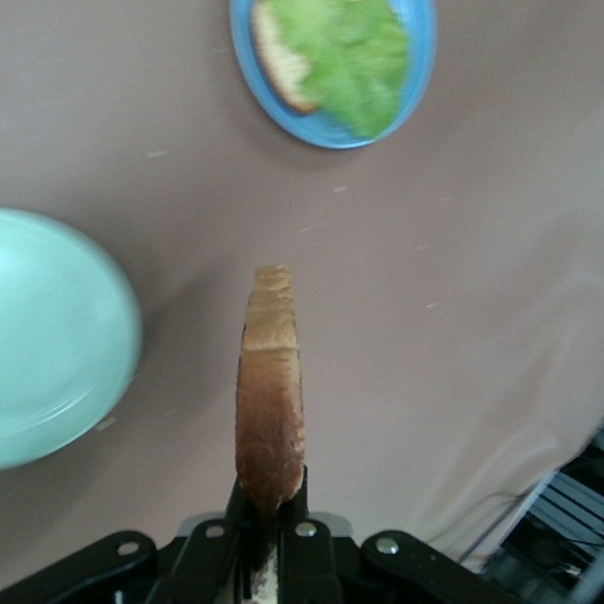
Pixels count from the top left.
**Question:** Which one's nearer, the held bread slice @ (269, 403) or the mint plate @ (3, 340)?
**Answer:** held bread slice

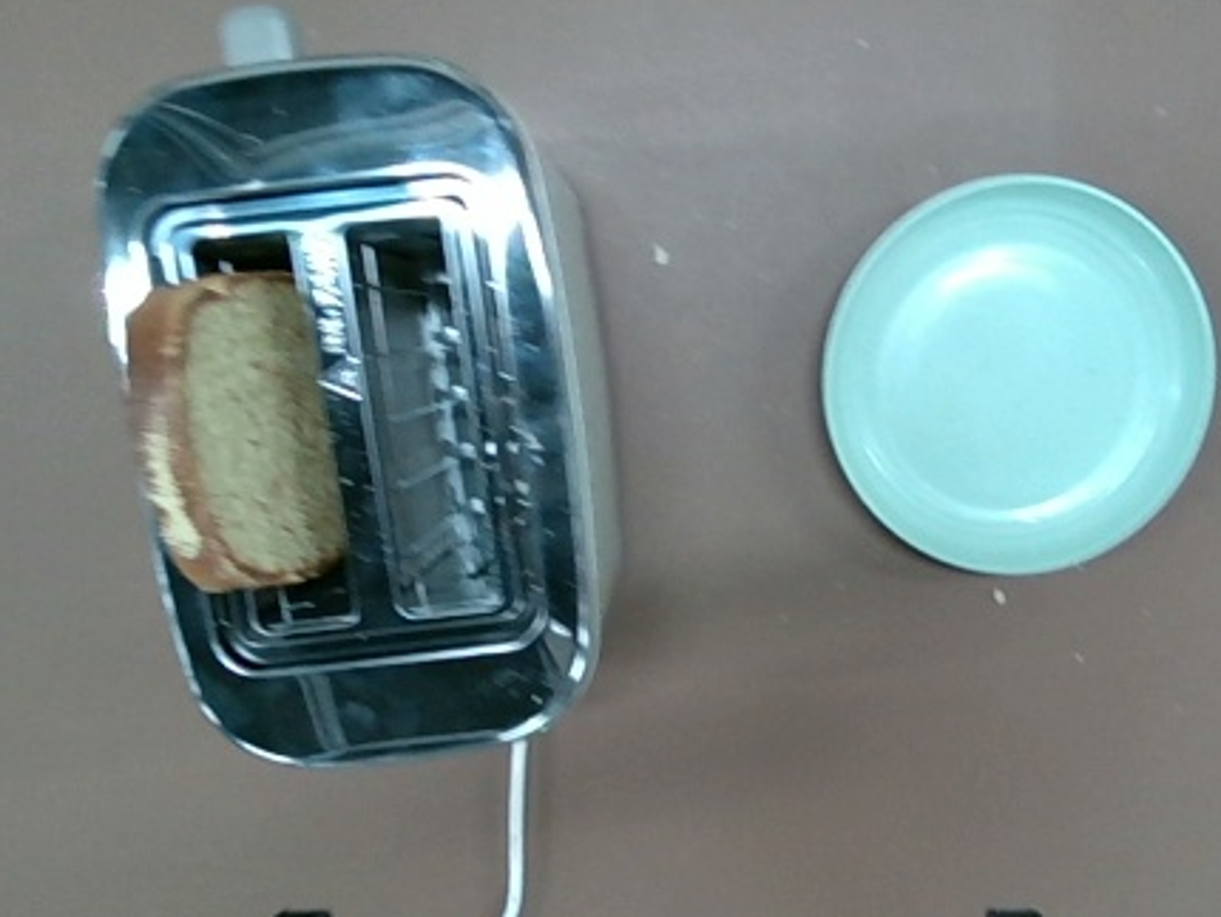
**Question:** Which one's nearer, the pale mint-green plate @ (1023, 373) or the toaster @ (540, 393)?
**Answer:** toaster

